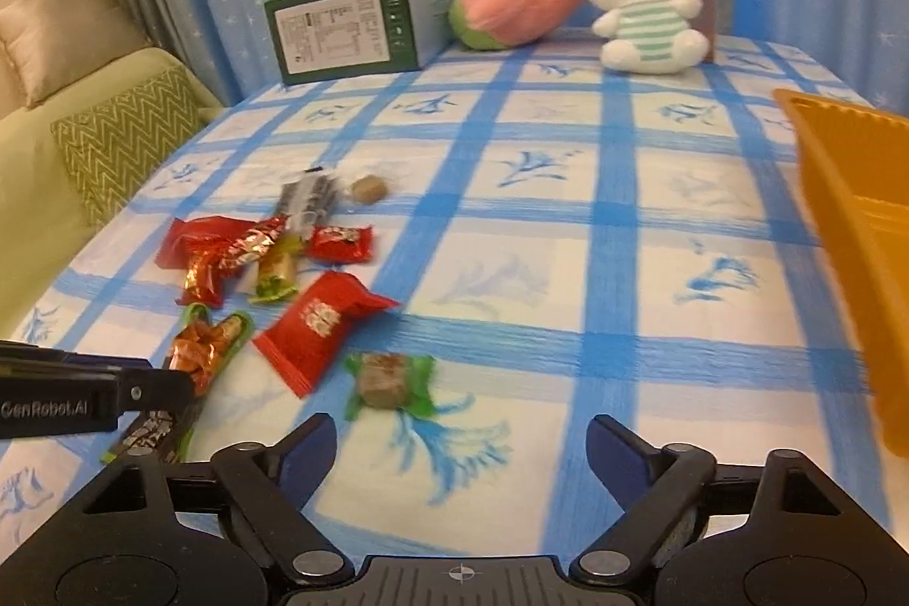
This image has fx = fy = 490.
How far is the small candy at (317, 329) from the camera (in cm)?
24.5
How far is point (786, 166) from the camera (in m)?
0.31
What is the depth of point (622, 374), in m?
0.21
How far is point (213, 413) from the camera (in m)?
0.22
